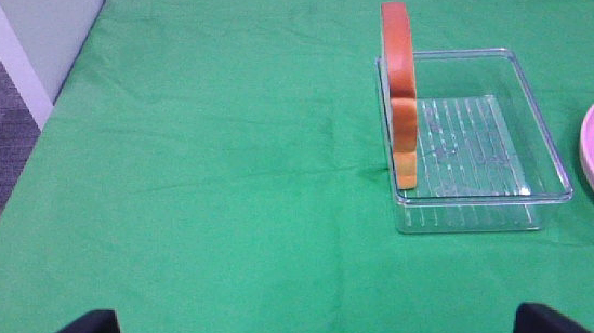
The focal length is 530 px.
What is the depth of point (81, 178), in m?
0.498
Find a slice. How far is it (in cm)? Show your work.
Pixel: (397, 45)
Opposite edges: (393, 2), (407, 188)
Span in the image = √((407 − 393)² + (188 − 2)²) = 187 px
Real span ≈ 15.2 cm
Distance = focal length × real span / span in the image = 530 × 15.2 / 187 = 43.1 cm
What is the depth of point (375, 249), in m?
0.435
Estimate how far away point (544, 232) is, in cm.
44.0
